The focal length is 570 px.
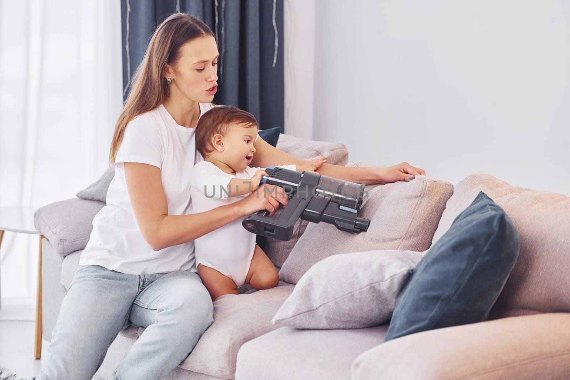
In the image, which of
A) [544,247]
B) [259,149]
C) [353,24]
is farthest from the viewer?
[353,24]

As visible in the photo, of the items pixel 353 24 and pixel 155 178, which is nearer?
pixel 155 178

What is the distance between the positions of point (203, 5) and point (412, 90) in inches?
43.5

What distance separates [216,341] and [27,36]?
6.03 ft

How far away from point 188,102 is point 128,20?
4.03 ft

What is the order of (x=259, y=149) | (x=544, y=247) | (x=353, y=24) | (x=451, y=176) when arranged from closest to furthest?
(x=544, y=247) → (x=259, y=149) → (x=451, y=176) → (x=353, y=24)

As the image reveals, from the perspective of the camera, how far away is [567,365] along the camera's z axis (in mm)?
953

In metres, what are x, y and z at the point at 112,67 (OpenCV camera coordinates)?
(-0.82, -0.58, 2.68)

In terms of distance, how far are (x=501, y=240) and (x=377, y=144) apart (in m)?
1.62

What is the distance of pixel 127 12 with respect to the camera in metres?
2.61

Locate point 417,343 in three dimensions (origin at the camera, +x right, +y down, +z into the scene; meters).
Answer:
(0.22, 0.25, 0.93)

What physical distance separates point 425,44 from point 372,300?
1.47 m

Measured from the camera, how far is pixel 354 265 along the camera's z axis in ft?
3.83

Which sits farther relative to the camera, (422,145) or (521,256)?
(422,145)

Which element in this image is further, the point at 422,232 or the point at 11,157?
the point at 11,157

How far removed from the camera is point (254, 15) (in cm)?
283

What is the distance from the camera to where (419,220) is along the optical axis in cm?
148

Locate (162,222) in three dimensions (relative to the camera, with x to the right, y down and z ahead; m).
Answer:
(-0.31, 0.08, 1.44)

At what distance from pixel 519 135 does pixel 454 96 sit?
1.10 feet

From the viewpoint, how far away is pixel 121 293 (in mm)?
1429

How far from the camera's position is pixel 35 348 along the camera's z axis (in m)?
2.12

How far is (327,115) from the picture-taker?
2957 millimetres

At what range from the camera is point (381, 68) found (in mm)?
2537
